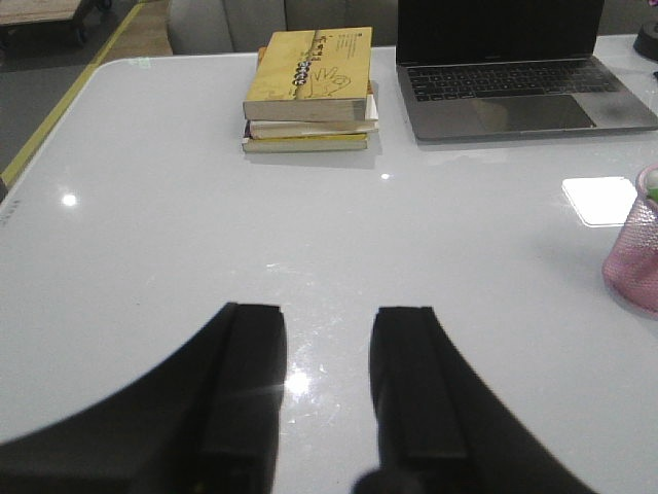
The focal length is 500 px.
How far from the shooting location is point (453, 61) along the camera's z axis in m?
0.768

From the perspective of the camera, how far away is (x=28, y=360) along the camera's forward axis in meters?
0.407

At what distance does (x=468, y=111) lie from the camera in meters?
0.657

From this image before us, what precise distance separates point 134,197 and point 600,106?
1.924 feet

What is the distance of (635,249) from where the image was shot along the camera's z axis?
40.2cm

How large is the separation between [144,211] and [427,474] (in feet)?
1.706

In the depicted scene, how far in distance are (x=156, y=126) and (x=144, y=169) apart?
99 mm

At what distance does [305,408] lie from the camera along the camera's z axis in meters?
0.370

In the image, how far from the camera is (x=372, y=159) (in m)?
0.602

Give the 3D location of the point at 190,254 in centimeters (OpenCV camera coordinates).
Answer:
(-13.5, 3.0, 49.1)

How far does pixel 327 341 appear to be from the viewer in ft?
1.350

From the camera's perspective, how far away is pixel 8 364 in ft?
1.330

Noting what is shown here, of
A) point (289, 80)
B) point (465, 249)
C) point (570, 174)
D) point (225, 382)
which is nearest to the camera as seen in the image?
point (225, 382)

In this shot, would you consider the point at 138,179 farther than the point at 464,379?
Yes

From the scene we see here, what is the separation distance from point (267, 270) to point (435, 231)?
0.562 ft

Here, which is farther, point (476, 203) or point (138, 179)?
point (138, 179)

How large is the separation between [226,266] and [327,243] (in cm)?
10.0

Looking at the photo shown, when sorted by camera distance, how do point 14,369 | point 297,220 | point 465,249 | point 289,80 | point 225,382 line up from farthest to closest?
point 289,80, point 297,220, point 465,249, point 14,369, point 225,382

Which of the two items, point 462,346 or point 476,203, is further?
point 476,203

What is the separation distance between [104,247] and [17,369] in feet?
0.456

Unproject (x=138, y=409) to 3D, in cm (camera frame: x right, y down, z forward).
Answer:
(-2.7, 2.6, 7.2)

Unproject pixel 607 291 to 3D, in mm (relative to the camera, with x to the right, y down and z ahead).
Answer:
(241, 59, 441)

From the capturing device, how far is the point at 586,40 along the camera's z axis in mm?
761
